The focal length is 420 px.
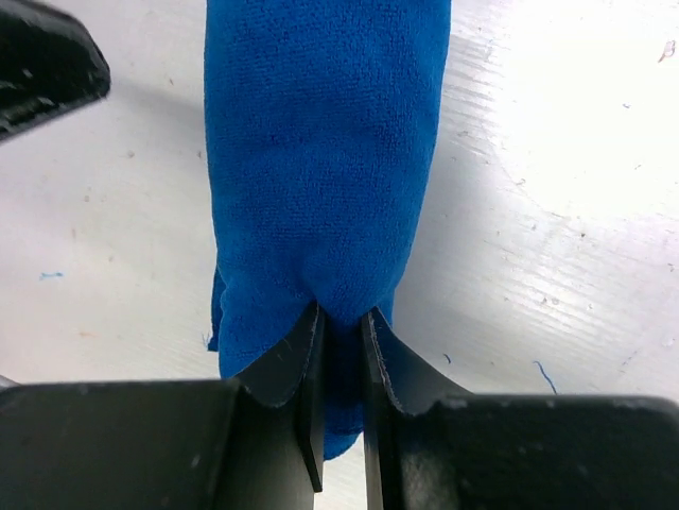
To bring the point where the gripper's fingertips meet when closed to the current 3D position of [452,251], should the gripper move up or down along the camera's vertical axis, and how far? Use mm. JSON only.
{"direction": "up", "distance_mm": 22}

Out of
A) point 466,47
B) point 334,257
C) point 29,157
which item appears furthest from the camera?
point 29,157

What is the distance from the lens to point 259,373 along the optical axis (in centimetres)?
8.3

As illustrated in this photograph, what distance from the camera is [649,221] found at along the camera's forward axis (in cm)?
15.8

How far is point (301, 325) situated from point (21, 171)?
0.635 ft

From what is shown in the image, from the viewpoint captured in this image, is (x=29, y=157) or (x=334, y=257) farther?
(x=29, y=157)

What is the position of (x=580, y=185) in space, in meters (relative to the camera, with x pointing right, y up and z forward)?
(0.090, 0.029, 0.159)

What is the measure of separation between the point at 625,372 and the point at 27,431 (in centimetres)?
20.4

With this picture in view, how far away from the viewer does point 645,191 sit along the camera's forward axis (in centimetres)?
15.5

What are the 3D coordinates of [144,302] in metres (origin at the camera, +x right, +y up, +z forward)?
(-0.107, -0.021, 0.218)

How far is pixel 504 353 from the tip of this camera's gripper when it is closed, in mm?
82

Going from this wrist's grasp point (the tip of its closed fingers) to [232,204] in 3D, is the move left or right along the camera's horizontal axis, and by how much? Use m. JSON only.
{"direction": "left", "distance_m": 0.036}

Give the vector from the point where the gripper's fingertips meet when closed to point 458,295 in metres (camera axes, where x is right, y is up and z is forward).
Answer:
(0.050, 0.003, 0.032)

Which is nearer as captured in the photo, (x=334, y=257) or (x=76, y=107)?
(x=76, y=107)

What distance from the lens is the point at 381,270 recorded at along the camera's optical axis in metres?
0.130

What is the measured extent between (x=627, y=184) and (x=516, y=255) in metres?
0.048

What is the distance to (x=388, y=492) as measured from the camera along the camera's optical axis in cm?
7.0

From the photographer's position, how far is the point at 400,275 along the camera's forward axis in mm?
140

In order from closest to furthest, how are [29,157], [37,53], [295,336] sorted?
[37,53], [295,336], [29,157]

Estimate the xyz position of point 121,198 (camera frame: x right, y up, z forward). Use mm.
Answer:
(-112, 31, 204)

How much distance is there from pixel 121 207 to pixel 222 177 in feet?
0.332

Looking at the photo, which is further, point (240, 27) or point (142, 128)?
point (142, 128)

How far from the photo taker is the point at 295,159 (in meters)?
0.126

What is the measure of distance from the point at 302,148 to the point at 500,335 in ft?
0.388

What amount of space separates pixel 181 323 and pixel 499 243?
6.32 inches

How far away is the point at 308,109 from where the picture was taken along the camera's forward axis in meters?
0.123

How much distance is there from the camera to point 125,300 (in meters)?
0.221
